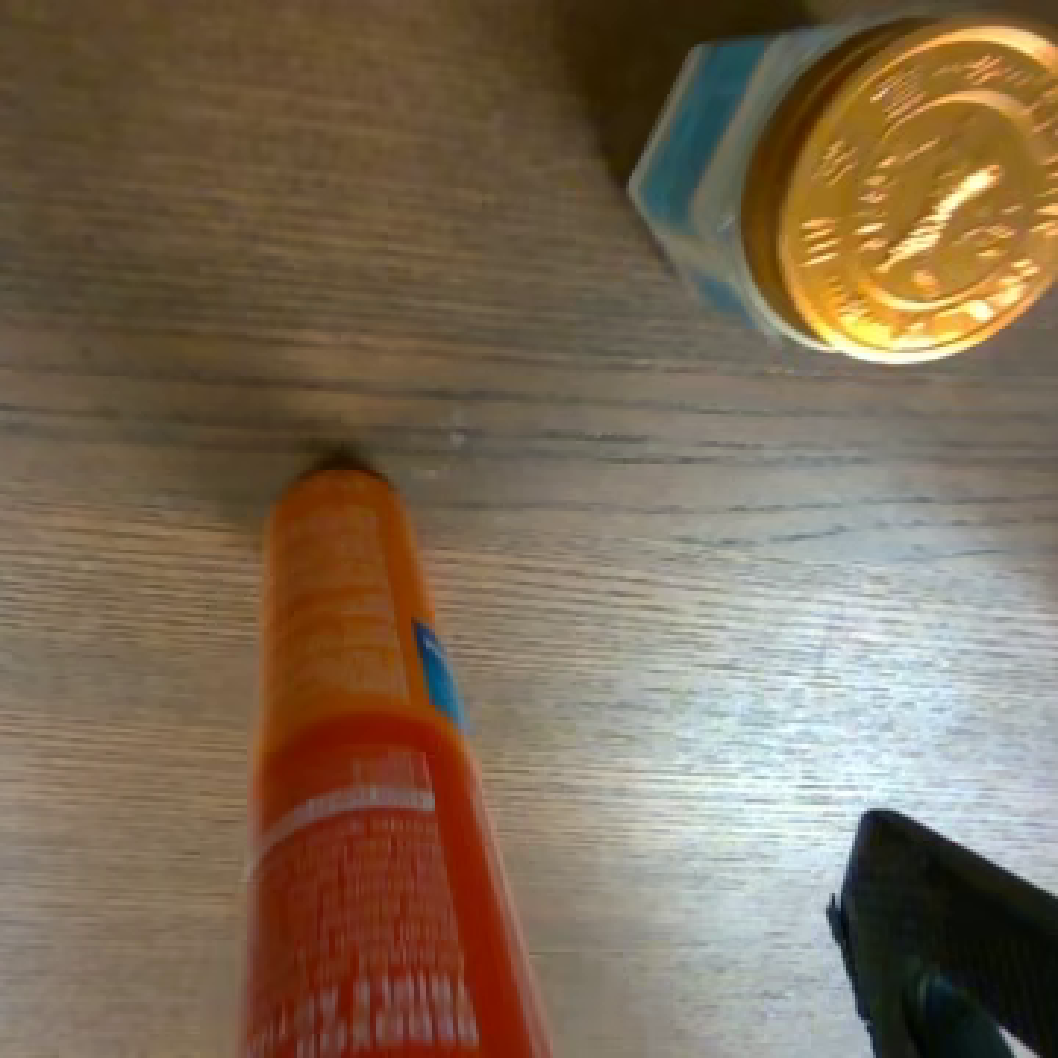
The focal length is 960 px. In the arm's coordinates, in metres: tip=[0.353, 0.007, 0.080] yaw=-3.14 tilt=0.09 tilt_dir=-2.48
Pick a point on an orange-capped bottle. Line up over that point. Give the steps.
Orange-capped bottle: at (383, 968)
Going straight down, the gripper lands at: (381, 868)
Gap right in the picture ≈ -0.001 m
Gap up in the picture ≈ 0.005 m, ignoring height (the point only appears below the landing spot because of the viewpoint)
Picture right, in the arm's axes = (cos(yaw), sin(yaw)) = (cos(-3.14), sin(-3.14)) = (-1.000, -0.002)
Picture up, in the arm's axes = (-sin(yaw), cos(yaw)) = (0.002, -1.000)
Move = gap right × picture right + gap up × picture up = -0.001 × (-1.000, -0.002) + 0.005 × (0.002, -1.000) = (0.001, -0.005) m
Target = tip + move = (0.353, 0.007) + (0.001, -0.005) = (0.354, 0.002) m
Length of the move = √(0.001² + (-0.005)²) = 0.005 m
Already lined up (within 0.02 m)? 0.005 < 0.02, so yes
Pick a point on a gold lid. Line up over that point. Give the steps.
Gold lid: at (927, 171)
Going straight down, the gripper lands at: (381, 868)
Gap right in the picture ≈ 0.065 m
Gap up in the picture ≈ 0.065 m
Picture right, in the arm's axes = (cos(yaw), sin(yaw)) = (cos(-3.14), sin(-3.14)) = (-1.000, -0.002)
Picture up, in the arm's axes = (-sin(yaw), cos(yaw)) = (0.002, -1.000)
Move = gap right × picture right + gap up × picture up = 0.065 × (-1.000, -0.002) + 0.065 × (0.002, -1.000) = (-0.065, -0.065) m
Target = tip + move = (0.353, 0.007) + (-0.065, -0.065) = (0.288, -0.058) m
Length of the move = √((-0.065)² + (-0.065)²) = 0.092 m
Already lined up (within 0.02 m)? 0.092 ≥ 0.02, so no
